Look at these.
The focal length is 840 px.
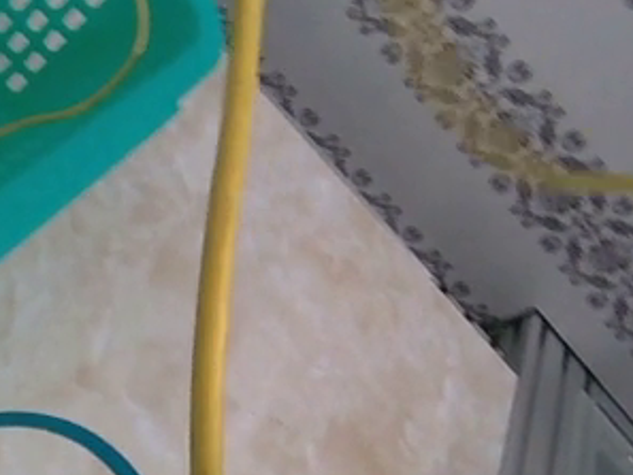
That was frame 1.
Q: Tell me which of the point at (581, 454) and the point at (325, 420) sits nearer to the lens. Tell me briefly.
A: It looks like the point at (325, 420) is nearer.
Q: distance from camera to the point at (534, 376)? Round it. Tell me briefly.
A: It's 62cm away.
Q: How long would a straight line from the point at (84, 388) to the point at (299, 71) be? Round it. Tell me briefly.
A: About 33cm, straight-line.
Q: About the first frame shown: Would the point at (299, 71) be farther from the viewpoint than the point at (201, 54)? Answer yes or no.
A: Yes.
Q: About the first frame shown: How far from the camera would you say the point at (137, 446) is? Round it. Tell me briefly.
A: 34cm.
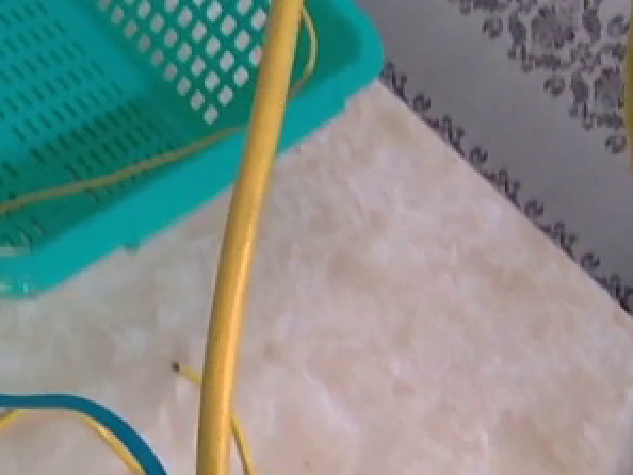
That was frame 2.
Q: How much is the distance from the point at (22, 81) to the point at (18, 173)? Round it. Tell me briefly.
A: That's roughly 6cm.
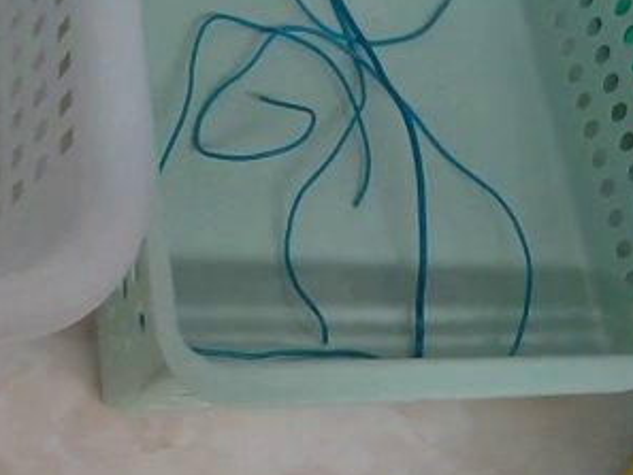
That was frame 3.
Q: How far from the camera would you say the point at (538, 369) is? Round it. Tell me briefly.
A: Estimated at 25cm.
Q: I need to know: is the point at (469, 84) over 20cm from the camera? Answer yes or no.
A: Yes.
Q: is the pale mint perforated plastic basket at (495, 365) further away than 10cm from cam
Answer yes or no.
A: Yes.
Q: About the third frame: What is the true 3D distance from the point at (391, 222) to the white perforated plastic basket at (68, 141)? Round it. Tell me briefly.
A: Around 18cm.
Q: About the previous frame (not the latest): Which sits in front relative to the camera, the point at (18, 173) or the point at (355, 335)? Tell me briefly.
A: The point at (18, 173) is nearer.
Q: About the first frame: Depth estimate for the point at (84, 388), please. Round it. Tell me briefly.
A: I'd estimate 34cm.
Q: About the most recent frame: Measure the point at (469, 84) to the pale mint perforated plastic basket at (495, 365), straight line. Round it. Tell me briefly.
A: I'd say 20cm.
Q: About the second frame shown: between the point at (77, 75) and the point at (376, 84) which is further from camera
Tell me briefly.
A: The point at (376, 84) is further away.
